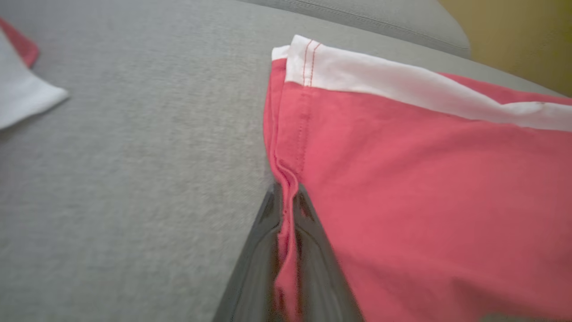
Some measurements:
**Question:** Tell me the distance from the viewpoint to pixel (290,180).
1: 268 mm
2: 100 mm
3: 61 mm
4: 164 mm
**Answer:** 2

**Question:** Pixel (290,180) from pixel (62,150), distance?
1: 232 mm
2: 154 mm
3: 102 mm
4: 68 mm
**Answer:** 3

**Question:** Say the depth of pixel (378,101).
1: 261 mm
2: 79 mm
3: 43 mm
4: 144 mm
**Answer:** 4

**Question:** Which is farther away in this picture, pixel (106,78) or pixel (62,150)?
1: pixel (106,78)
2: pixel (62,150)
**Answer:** 1

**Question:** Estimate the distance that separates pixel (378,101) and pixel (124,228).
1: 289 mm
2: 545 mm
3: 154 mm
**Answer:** 3

